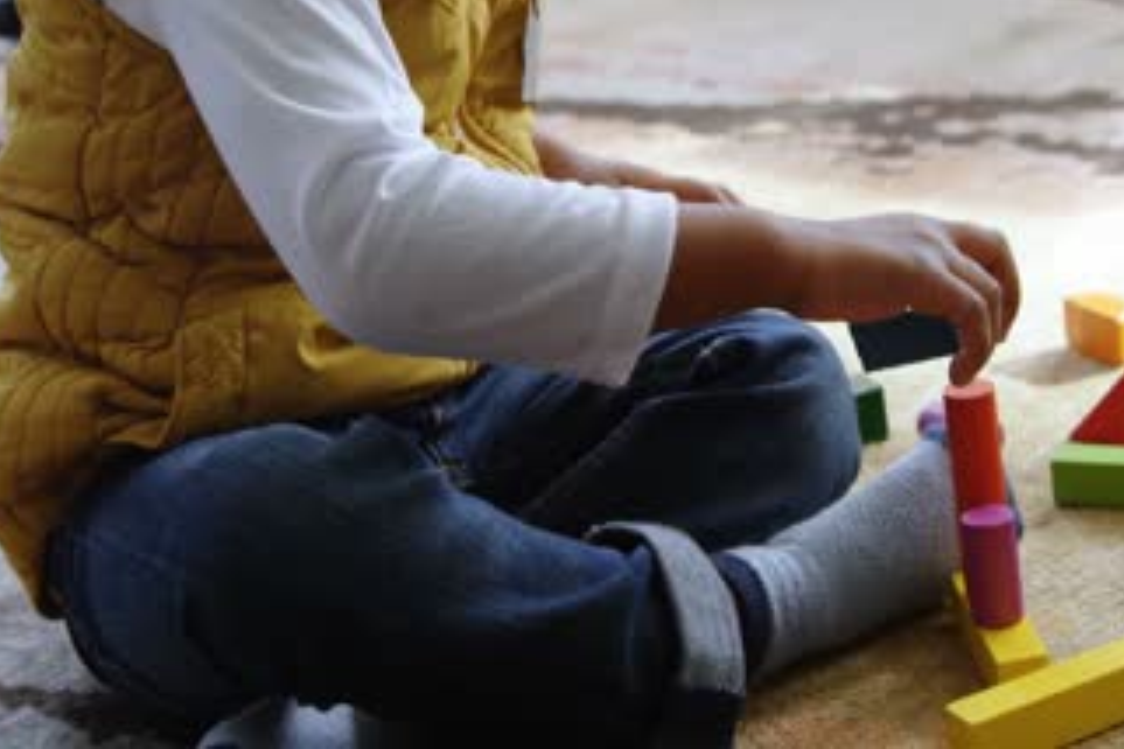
* **3D distance between the yellow rectangular block located at x=999, y=642 and the purple block located at x=992, y=565:** 4 cm
* **larger camera distance the gray sock located at x=859, y=561 or point x=313, y=103:** The gray sock located at x=859, y=561
* **camera depth of point x=117, y=197:** 145 cm
* **true distance the gray sock located at x=859, y=561 to point x=117, y=197:** 38 cm
* **sensor-to-purple block located at x=992, y=565 distance:** 146 cm
* **camera-to-yellow rectangular block located at x=999, y=642 distance:** 146 cm
